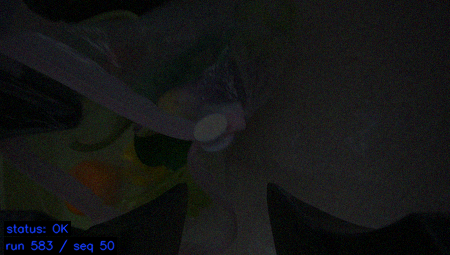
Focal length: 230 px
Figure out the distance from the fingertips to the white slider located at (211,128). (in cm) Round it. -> ~6cm.
